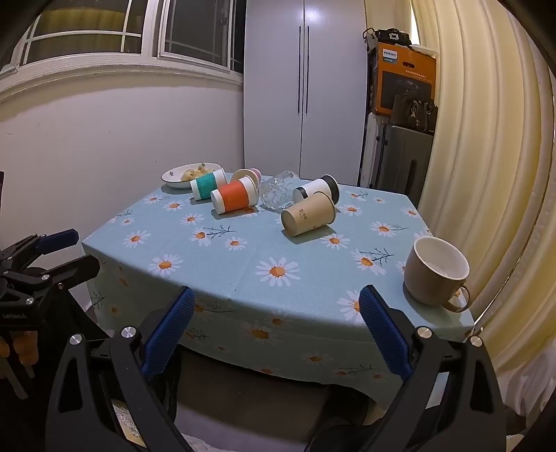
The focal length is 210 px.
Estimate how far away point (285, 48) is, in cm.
122.7
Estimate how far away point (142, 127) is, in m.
0.727
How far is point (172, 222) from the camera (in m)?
0.438
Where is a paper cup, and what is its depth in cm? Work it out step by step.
Location: (201, 185)
Opposite edges: (192, 192), (226, 178)
Size in the image = sqrt((226 - 192)**2 + (192 - 178)**2) = 37 px
True size ~ 9.2 cm
Distance from the camera = focal length * true size / size in the image = 210 * 9.2 / 37 = 52.2 cm
